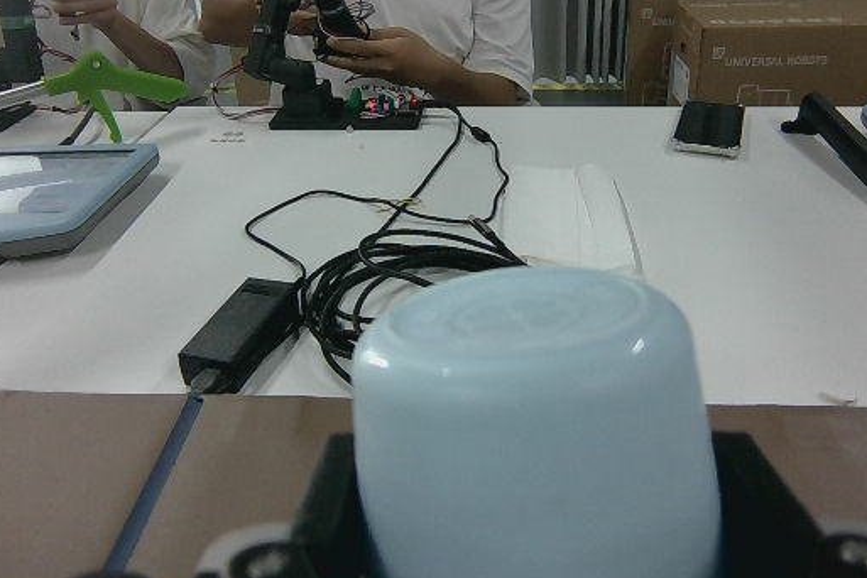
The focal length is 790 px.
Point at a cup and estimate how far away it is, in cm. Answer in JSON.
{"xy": [533, 436], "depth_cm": 10.9}
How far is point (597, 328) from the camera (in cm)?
12.2
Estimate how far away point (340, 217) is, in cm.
81.5
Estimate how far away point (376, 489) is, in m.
0.124
